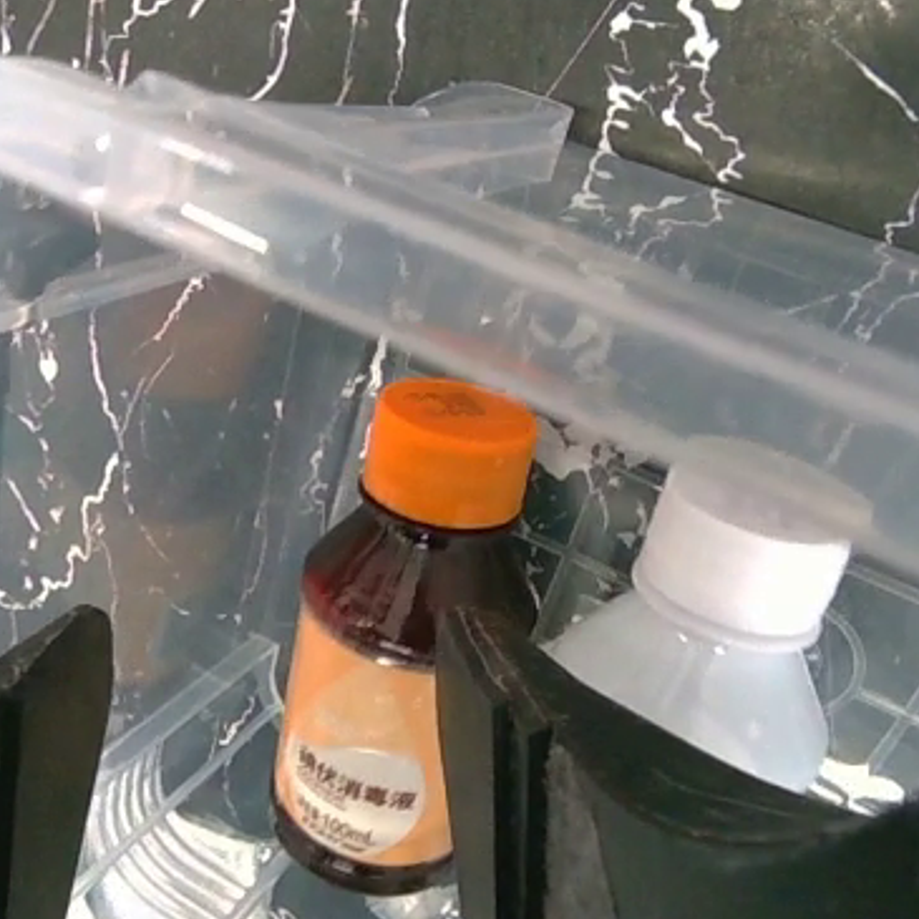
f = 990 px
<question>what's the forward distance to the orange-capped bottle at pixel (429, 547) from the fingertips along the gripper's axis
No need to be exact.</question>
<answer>2 cm</answer>
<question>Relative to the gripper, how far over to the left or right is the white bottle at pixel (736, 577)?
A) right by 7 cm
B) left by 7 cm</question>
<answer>A</answer>
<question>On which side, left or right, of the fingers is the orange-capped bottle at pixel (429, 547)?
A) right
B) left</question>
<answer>A</answer>
